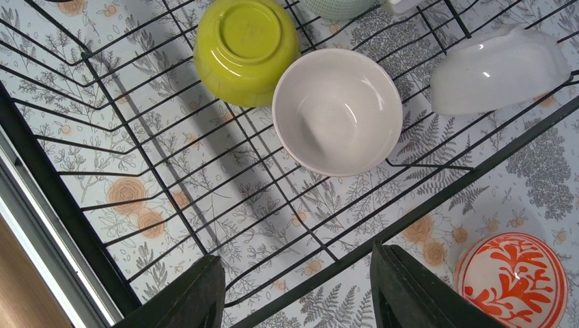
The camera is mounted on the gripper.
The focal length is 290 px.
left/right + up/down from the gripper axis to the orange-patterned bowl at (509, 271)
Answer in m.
0.246 meters to the right, 0.182 meters down.
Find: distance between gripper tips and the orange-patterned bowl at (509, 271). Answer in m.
Around 0.359 meters.
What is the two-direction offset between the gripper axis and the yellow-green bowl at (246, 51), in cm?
4.9 centimeters to the left, 5.2 centimeters up.
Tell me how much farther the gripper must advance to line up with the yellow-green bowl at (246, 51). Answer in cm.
Around 21.4 centimeters.
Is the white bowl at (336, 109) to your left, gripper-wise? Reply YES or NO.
NO.
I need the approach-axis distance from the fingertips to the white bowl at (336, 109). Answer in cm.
Around 23.4 centimeters.
